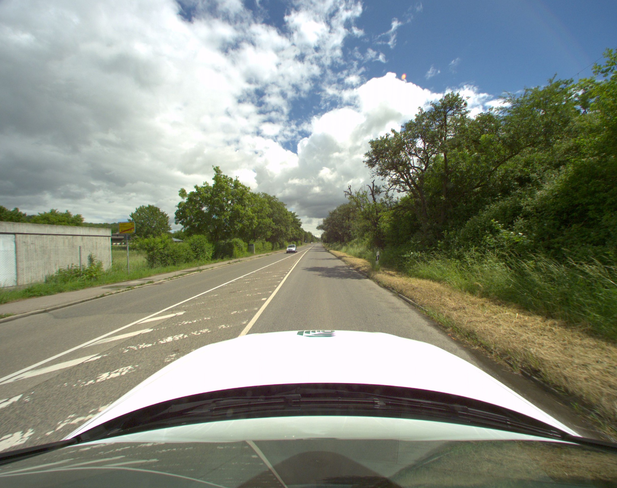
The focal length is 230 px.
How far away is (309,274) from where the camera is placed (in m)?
11.4

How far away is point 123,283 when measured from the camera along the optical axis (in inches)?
433

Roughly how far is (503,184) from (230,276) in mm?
14035

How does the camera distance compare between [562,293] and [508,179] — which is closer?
[562,293]

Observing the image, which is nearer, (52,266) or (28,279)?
(28,279)

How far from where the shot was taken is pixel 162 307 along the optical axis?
593cm

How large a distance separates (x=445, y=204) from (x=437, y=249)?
2.54 metres

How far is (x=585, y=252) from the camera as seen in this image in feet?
16.6

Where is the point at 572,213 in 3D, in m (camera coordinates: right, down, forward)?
(7.07, -0.79, 6.29)

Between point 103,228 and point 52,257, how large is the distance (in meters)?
3.70

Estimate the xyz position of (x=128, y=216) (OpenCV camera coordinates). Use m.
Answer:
(-53.28, -7.32, 66.84)

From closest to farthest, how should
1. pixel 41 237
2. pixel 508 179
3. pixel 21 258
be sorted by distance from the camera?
pixel 508 179, pixel 21 258, pixel 41 237

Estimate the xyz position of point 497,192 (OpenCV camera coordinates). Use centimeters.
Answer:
(1068, -285, 1332)

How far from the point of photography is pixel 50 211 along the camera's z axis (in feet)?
168

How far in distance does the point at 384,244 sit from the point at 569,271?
1630 cm

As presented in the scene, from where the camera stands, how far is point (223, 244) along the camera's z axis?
29665mm

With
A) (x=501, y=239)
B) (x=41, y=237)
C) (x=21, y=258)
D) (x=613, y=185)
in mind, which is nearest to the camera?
(x=613, y=185)

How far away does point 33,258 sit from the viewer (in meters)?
12.1

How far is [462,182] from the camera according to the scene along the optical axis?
12209mm

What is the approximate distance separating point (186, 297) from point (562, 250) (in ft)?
34.1

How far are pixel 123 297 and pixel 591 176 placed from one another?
14.1m

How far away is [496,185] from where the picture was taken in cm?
1198

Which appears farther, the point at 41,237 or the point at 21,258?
the point at 41,237
